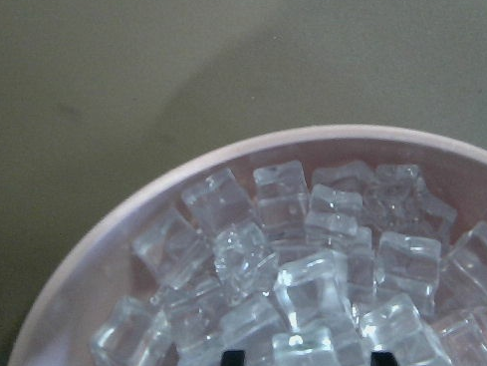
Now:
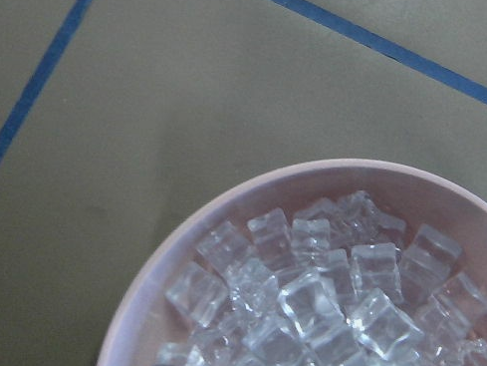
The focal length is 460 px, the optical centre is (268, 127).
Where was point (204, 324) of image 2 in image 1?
[177, 286]
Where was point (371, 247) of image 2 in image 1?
[407, 239]
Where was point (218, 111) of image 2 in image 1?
[242, 13]
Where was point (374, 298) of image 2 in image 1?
[398, 305]
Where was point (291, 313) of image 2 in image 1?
[287, 302]
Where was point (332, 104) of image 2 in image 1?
[393, 33]
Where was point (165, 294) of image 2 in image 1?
[133, 244]
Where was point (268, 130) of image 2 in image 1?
[302, 51]
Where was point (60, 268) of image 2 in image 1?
[17, 172]
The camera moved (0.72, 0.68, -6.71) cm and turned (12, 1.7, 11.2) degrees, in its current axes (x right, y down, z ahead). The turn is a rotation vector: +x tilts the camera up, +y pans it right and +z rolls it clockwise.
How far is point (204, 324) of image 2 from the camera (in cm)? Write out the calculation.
Same point in image 1: (177, 286)
Lens distortion: small
Without the rotation = (177, 286) rotated by (-12, -1.7, -11.2) degrees = (199, 423)
Shift in y = 423 − 324 = 99 px
Pixels from centre = 423 − 127 = 296 px
Depth = (focal length × move down − pixels from centre × move ahead) / shift = (460 × 0.68 − 296 × (-6.71)) / 99 = (312.8 − (-1986.16)) / 99 = 2298.96 / 99 = 23.2 cm
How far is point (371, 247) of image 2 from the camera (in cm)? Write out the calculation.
Same point in image 1: (407, 239)
Lens distortion: small
Without the rotation = (407, 239) rotated by (-12, -1.7, -11.2) degrees = (431, 315)
Shift in y = 315 − 247 = 68 px
Pixels from centre = 315 − 127 = 188 px
Depth = (focal length × move down − pixels from centre × move ahead) / shift = (460 × 0.68 − 188 × (-6.71)) / 68 = (312.8 − (-1261.48)) / 68 = 1574.28 / 68 = 23.2 cm
